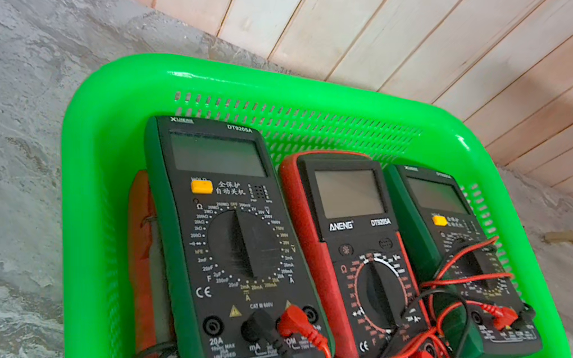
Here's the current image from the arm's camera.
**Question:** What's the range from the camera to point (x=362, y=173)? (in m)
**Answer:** around 0.293 meters

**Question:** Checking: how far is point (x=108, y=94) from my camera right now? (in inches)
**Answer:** around 8.4 inches

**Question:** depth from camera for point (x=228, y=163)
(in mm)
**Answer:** around 248 millimeters

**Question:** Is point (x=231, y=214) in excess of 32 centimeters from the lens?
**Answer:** no

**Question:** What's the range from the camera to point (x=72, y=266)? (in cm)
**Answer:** around 16.5 centimeters

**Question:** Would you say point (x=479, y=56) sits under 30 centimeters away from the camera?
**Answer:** no

